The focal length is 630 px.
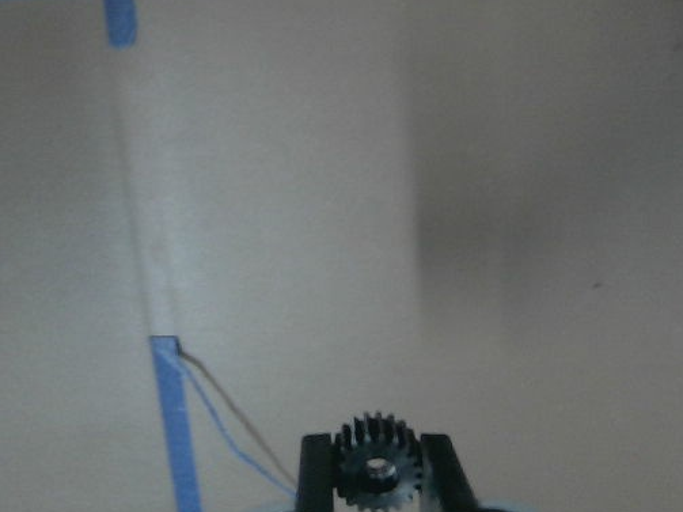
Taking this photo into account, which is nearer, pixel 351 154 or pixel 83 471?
pixel 351 154

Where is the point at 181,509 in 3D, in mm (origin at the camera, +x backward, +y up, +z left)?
(-255, -102, 65)

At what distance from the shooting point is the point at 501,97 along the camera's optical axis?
0.204m

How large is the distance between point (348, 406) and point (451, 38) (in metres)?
0.135

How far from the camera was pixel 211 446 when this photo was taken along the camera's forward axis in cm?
24.5

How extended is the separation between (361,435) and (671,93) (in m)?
0.146

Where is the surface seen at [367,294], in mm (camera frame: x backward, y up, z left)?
(-225, -14, -9)

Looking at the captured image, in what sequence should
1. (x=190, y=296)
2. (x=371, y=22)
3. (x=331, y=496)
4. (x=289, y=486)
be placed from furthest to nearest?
(x=289, y=486), (x=190, y=296), (x=371, y=22), (x=331, y=496)

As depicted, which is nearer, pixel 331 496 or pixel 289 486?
pixel 331 496

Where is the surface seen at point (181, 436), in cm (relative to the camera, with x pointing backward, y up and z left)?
(-24.4, -7.0, 6.2)

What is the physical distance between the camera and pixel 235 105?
20.7cm

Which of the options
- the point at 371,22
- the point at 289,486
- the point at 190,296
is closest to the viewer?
the point at 371,22

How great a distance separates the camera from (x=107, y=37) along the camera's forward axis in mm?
201

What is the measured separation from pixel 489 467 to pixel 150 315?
141 mm

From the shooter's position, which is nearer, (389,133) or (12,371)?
(389,133)

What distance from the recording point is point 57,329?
0.233m

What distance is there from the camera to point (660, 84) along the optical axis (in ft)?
0.661

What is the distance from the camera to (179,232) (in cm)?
22.0

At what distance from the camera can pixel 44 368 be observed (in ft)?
0.780

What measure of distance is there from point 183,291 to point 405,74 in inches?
4.24

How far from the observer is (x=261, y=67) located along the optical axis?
0.666 feet

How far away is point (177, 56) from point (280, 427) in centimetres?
13.9

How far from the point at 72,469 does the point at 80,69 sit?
0.155 meters
